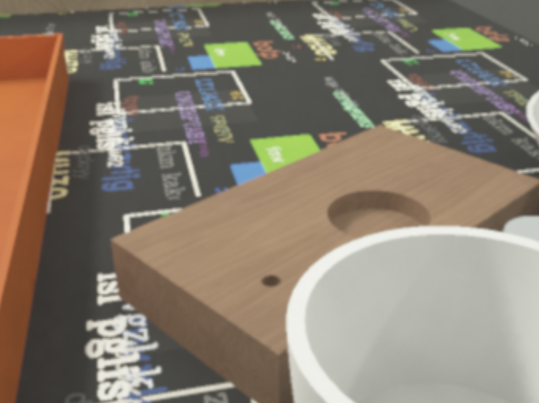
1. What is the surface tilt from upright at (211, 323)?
0°
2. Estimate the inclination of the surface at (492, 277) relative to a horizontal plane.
85°
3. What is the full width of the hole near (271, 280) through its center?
8 millimetres
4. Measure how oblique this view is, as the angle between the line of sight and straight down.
61°
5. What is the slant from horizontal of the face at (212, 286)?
0°
